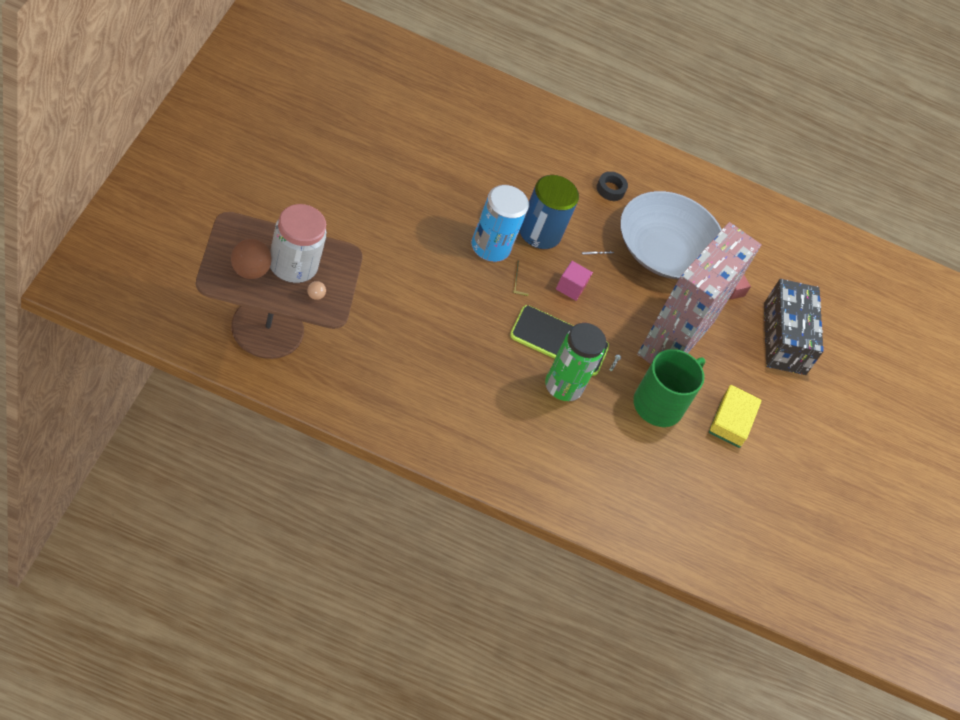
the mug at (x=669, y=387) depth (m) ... 2.50
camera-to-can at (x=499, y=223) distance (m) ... 2.48
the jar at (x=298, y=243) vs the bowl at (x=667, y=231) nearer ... jar
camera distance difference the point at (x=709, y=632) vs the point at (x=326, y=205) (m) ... 0.83
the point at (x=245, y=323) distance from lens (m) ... 2.37
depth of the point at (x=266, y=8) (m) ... 2.77
